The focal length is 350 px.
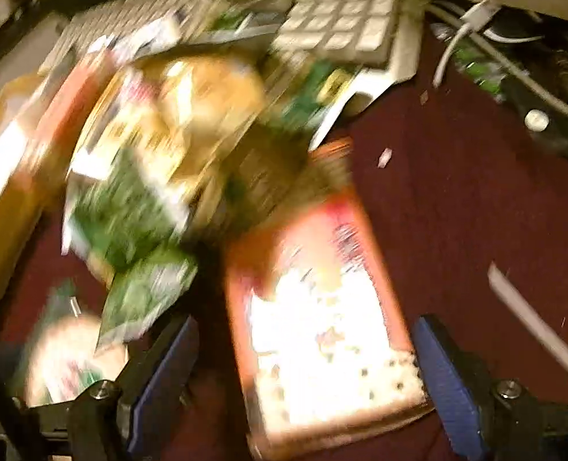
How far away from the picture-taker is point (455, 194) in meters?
0.14

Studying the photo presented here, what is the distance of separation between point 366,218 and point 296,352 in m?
0.07

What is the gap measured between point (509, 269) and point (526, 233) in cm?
1.8

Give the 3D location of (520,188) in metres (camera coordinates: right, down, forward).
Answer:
(0.102, -0.018, 0.128)

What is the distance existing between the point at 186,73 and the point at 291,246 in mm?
95

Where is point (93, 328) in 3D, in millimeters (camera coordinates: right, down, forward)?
(-96, 49, 154)

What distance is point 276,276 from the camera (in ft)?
0.41

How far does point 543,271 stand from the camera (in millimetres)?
110

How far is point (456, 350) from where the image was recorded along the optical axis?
0.280 ft

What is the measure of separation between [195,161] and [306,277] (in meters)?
0.07

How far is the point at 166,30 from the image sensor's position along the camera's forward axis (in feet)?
0.71

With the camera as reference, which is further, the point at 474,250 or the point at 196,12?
the point at 196,12

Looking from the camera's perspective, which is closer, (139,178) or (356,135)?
(139,178)

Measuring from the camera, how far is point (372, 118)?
0.17 m

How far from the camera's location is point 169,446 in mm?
117

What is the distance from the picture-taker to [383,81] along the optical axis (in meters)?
0.18

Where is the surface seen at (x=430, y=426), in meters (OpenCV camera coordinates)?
(0.047, 0.065, 0.097)

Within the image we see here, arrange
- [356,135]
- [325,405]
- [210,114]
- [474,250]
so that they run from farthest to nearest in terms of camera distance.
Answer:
[356,135]
[210,114]
[474,250]
[325,405]

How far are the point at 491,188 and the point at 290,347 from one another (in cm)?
10.6

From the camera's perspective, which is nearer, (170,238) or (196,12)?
(170,238)

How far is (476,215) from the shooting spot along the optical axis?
0.13m

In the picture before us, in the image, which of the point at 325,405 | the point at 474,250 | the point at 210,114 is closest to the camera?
the point at 325,405

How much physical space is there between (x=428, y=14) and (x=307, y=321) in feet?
0.70
